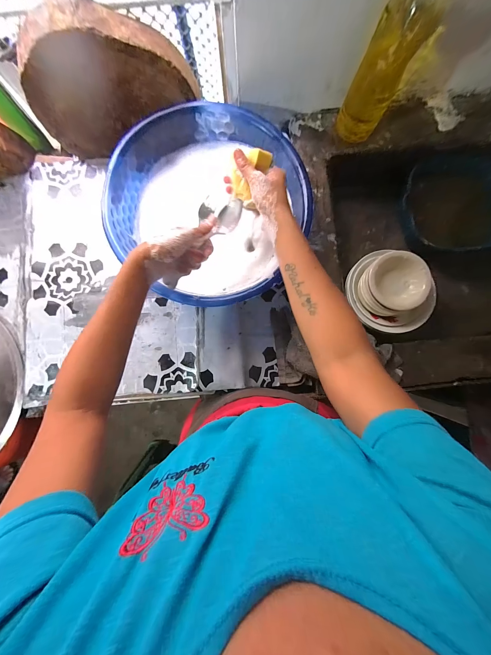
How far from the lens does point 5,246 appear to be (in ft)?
1.78

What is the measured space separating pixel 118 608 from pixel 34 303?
1.840 ft

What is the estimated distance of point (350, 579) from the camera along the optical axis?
13.3 centimetres

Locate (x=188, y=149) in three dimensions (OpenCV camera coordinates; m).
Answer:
(-0.115, -0.358, 0.496)

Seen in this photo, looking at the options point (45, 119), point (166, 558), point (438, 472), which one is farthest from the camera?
point (45, 119)

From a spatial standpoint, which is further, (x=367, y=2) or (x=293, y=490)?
(x=367, y=2)

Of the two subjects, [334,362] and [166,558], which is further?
[334,362]

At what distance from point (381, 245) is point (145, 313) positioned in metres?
0.56

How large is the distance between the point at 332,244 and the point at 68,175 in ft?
1.92

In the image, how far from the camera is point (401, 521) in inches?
6.06

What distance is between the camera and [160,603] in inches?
5.18

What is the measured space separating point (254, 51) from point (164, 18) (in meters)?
0.15

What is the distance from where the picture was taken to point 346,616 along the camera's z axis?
0.12m

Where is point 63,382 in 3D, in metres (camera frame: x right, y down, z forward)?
(-0.211, 0.064, 0.286)

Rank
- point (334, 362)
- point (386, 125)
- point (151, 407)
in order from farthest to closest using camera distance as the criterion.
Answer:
point (151, 407) > point (386, 125) > point (334, 362)

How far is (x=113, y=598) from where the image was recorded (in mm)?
139

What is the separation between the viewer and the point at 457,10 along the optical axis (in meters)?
0.38

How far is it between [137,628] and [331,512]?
12.4cm

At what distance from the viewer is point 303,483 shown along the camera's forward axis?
19.4cm

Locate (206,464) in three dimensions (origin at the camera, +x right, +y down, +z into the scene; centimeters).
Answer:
(-3.4, 12.0, 21.6)

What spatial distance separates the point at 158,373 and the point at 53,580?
359 mm

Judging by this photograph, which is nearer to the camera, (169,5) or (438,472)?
(438,472)

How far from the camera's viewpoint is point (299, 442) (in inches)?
9.27
